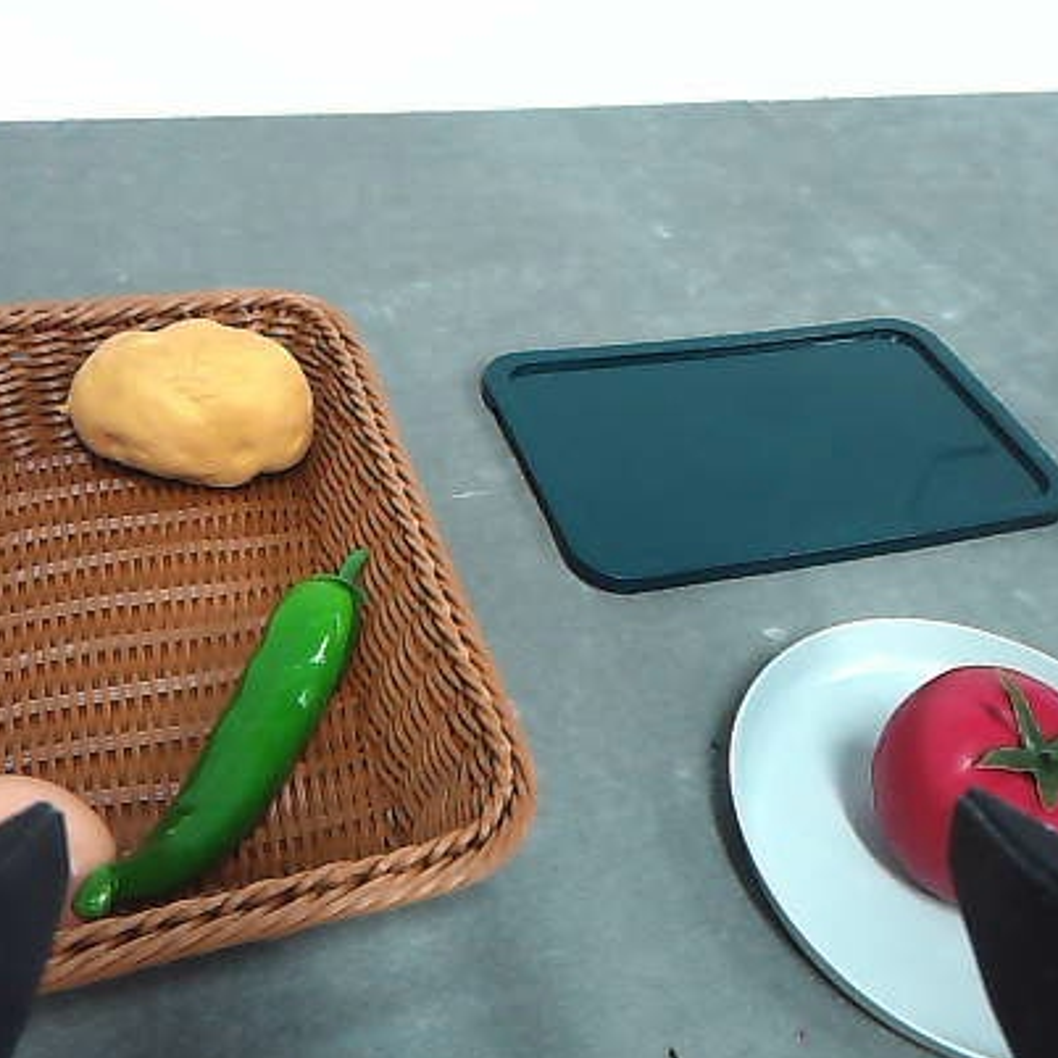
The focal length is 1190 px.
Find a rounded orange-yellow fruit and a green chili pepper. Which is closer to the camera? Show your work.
Rounded orange-yellow fruit: at (196, 401), depth ≈ 46.0 cm
Green chili pepper: at (253, 730), depth ≈ 38.7 cm
Depths: 38.7 < 46.0
Closer to the camera: green chili pepper
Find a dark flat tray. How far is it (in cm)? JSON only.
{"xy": [772, 453], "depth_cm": 58.8}
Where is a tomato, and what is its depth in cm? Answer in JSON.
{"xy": [1004, 772], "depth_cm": 38.7}
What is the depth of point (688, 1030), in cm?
37.6
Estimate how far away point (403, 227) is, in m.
0.701
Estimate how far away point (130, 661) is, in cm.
43.7
